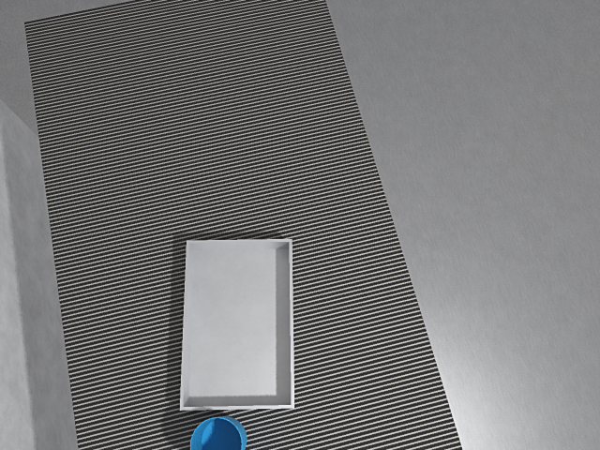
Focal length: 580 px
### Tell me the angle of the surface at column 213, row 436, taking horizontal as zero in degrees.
0

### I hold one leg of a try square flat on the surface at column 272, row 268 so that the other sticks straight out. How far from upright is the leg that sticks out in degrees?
0

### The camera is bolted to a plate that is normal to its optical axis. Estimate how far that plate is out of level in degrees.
17

